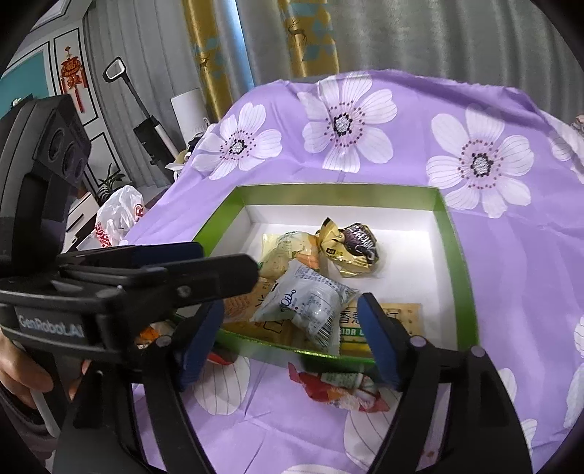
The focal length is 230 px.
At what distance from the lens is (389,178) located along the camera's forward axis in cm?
39.7

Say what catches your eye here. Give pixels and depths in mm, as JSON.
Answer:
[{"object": "gold-brown wrapper", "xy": [350, 244], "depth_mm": 214}, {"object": "plastic bag", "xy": [120, 215], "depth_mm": 632}, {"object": "green box", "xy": [458, 255], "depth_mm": 154}, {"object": "cracker pack", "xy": [409, 317], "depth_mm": 174}, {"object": "yellow-green packet", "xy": [288, 252], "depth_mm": 240}, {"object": "red-white snack", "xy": [339, 387], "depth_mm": 121}]

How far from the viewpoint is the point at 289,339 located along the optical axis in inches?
7.22

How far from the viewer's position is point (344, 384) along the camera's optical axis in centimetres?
12.1

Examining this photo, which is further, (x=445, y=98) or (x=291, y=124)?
(x=291, y=124)

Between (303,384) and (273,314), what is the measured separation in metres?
0.06

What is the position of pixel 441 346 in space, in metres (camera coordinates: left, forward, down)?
(-0.136, 0.154, 0.100)

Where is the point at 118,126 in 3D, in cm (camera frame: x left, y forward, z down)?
(160.2, 139.5, -102.6)

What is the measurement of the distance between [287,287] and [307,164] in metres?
0.39

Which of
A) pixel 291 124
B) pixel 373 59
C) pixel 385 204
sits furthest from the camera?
pixel 373 59

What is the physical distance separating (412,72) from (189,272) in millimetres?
917

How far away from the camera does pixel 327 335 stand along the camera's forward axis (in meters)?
0.16

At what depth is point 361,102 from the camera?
0.38 m

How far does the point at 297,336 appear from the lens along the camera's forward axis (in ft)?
0.61

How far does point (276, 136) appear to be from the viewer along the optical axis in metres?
0.51

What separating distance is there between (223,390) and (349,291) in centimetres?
15.2

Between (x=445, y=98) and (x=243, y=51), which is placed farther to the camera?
(x=243, y=51)

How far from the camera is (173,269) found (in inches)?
2.80
